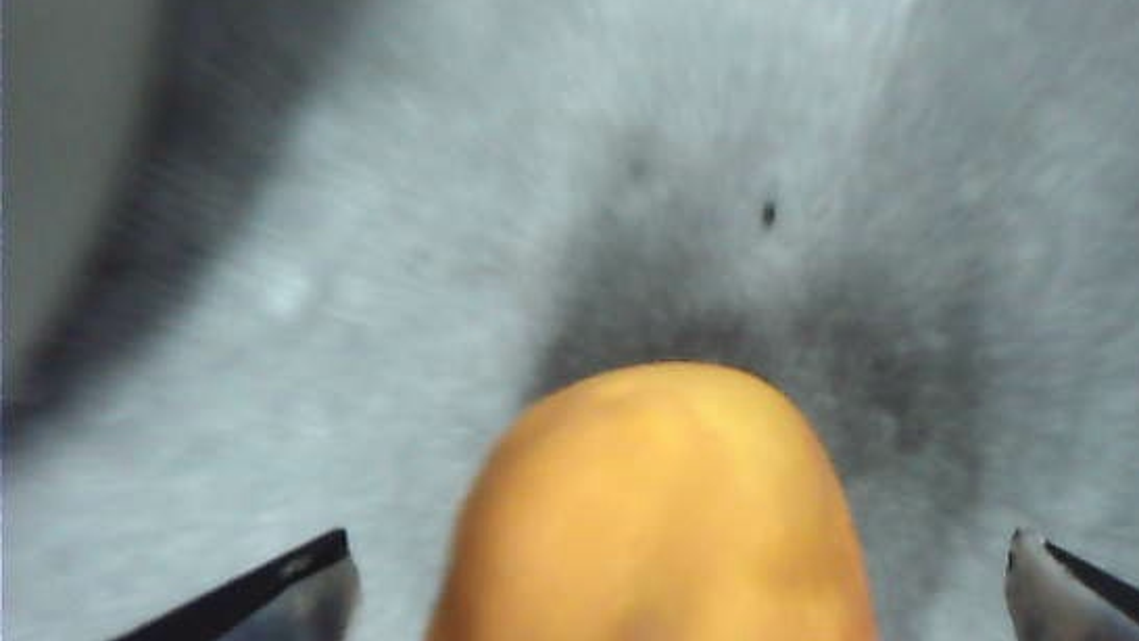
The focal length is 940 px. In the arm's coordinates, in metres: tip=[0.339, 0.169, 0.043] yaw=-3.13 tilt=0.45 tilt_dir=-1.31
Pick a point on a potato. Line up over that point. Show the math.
Potato: at (649, 606)
Going straight down, the gripper lands at: (683, 554)
Offset right in the image ≈ 0.000 m
Offset up in the image ≈ -0.001 m
Image right, in the arm's axes = (cos(yaw), sin(yaw)) = (cos(-3.13), sin(-3.13)) = (-1.000, -0.012)
Image up, in the arm's axes = (-sin(yaw), cos(yaw)) = (0.012, -1.000)
Move = offset right * image right + offset up * image up = 0.000 * (-1.000, -0.012) + (-0.001) * (0.012, -1.000) = (0.000, 0.001) m
Goal = tip + move = (0.339, 0.169) + (0.000, 0.001) = (0.339, 0.170) m
Distance to move = sqrt(0.000^2 + 0.001^2) = 0.001 m
Lined up before the move (within 0.02 m)? 0.001 < 0.02, so yes
